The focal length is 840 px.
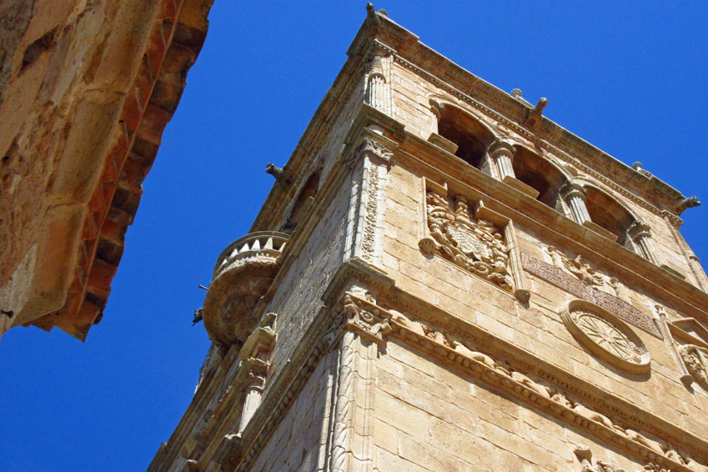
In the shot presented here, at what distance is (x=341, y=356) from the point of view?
735cm

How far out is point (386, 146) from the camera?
11441 mm

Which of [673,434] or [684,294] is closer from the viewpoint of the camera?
[673,434]

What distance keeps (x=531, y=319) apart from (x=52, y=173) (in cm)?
708

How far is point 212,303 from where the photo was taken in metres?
14.5

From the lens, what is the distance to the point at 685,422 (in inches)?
384

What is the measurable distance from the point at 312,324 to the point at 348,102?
8.20 metres

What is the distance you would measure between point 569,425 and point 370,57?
924 centimetres

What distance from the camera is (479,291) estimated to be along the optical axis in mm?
9733

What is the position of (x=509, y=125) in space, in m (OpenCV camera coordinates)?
(3.11, -2.20, 16.75)

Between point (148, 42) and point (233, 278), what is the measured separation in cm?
980

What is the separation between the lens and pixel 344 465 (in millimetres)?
6171

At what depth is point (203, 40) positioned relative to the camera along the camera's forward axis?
15.3ft

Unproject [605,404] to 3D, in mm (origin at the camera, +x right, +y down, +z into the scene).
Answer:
(2658, 1779, 8874)

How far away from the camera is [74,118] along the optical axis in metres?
3.75

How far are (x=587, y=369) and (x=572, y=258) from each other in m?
2.82

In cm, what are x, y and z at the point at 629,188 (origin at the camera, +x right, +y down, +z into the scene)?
(575, -99, 1751)

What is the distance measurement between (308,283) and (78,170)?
257 inches

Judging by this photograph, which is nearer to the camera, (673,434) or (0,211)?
(0,211)

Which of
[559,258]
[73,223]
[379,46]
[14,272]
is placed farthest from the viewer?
[379,46]

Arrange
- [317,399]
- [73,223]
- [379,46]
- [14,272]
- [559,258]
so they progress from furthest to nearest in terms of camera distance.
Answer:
1. [379,46]
2. [559,258]
3. [317,399]
4. [73,223]
5. [14,272]

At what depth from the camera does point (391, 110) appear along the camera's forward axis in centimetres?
1373

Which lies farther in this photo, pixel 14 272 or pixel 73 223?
pixel 73 223
